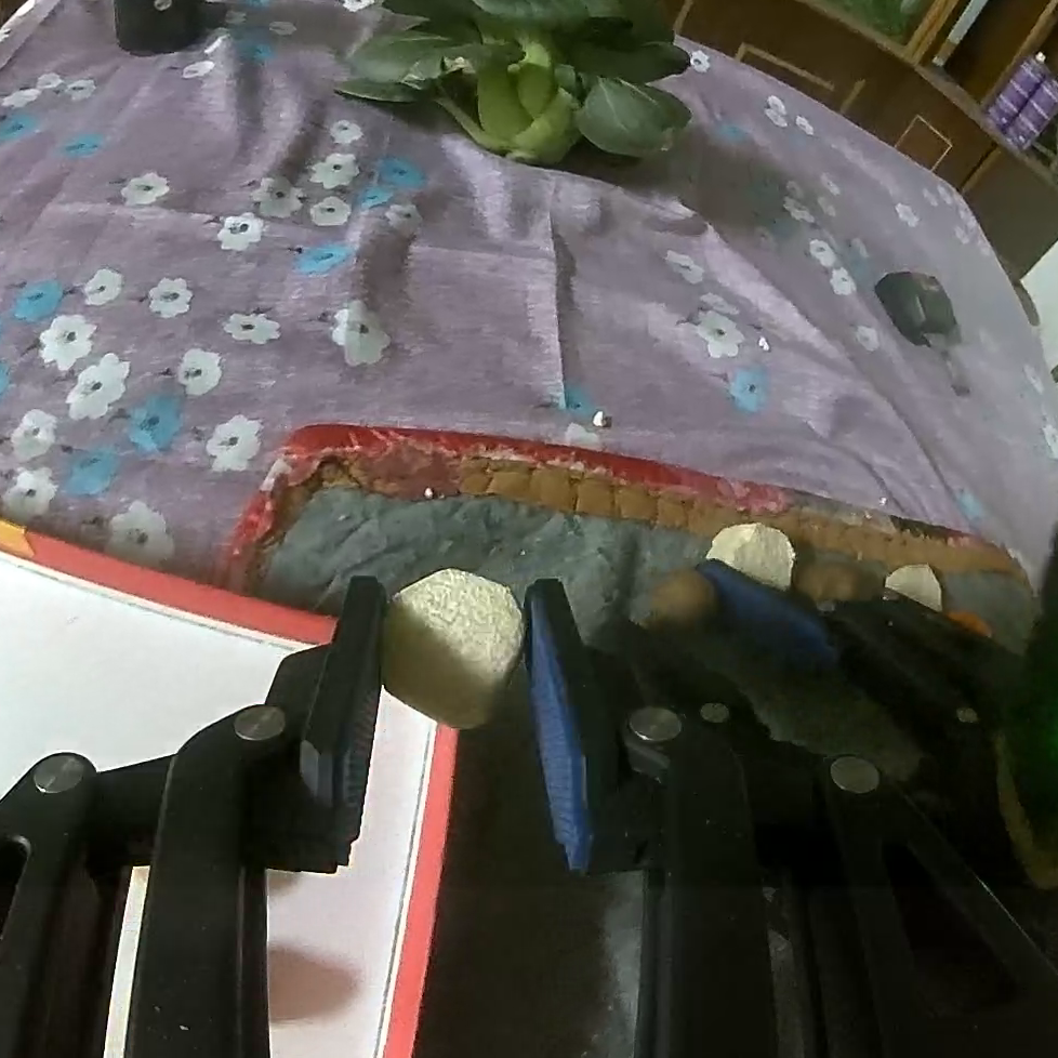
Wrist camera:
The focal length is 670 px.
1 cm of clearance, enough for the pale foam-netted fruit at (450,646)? no
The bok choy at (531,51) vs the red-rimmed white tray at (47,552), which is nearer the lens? red-rimmed white tray
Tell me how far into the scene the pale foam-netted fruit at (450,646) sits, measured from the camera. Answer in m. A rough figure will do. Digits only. 0.11
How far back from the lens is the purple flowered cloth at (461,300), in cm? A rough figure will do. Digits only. 27
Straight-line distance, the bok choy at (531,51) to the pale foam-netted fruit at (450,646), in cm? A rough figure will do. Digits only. 28
